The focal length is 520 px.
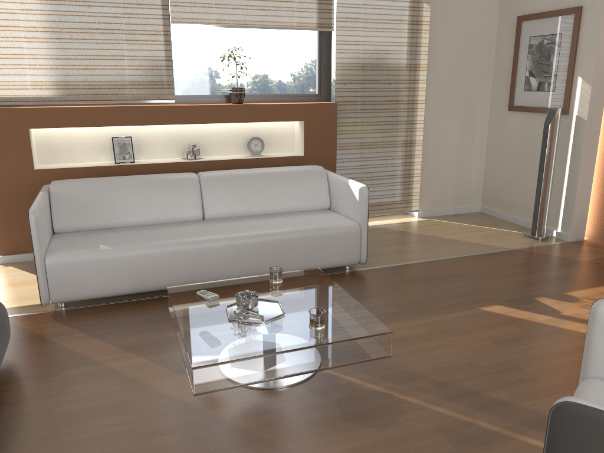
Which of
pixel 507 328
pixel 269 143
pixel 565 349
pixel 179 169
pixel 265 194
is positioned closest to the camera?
pixel 565 349

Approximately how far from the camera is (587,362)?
1867 millimetres

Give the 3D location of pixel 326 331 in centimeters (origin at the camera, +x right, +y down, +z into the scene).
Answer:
(11, 48, 236)

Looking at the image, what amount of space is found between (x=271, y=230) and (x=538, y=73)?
3.04 m

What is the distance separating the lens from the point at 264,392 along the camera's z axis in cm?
242

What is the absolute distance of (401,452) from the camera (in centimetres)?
203

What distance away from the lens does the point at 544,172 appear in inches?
182

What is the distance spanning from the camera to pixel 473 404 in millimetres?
2331

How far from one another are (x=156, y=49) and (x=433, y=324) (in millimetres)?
3034

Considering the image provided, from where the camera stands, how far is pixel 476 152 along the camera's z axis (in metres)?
5.60

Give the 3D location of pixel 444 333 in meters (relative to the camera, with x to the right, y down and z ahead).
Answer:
(0.81, 0.61, 2.99)

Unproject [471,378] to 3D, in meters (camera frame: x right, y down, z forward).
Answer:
(0.82, 0.74, 2.54)

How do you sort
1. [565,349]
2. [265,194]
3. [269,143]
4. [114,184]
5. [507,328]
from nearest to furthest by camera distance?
1. [565,349]
2. [507,328]
3. [114,184]
4. [265,194]
5. [269,143]

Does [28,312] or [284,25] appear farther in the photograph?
[284,25]

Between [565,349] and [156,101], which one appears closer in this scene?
[565,349]

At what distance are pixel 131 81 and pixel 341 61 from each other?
6.11ft

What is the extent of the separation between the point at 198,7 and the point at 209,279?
2.28 meters

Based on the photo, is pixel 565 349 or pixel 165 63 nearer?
pixel 565 349

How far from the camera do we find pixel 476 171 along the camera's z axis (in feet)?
18.6

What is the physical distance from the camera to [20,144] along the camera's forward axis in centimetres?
400

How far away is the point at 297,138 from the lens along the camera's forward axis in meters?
4.94

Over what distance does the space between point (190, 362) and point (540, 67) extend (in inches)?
169

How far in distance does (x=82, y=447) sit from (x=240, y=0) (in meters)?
3.62
